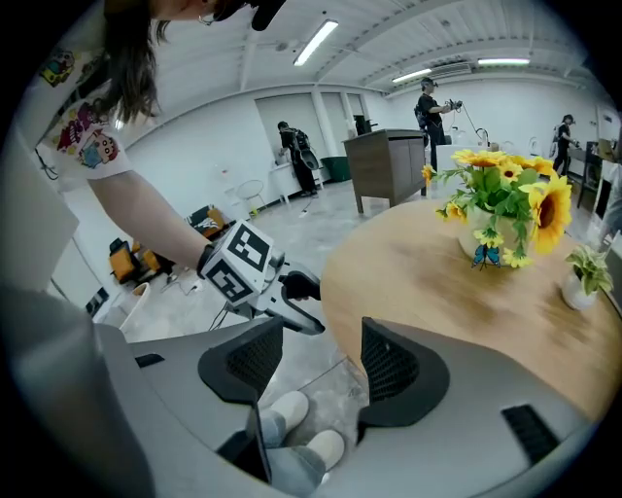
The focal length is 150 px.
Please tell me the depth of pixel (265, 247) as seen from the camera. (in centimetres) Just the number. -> 19.2
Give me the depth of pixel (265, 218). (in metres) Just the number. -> 2.530
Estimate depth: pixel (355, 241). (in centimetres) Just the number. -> 30.8
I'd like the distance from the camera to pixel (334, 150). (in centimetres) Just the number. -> 356.4
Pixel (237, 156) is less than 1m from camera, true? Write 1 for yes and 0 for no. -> 0
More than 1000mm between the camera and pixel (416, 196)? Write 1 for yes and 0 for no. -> 1
